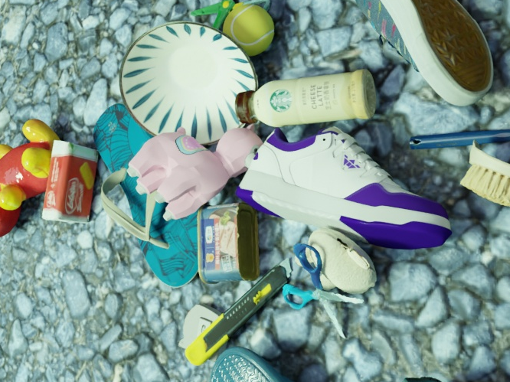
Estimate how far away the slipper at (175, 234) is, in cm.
95.8
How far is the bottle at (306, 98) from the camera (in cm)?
82.8
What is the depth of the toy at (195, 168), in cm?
87.6
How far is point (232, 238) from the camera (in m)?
0.840
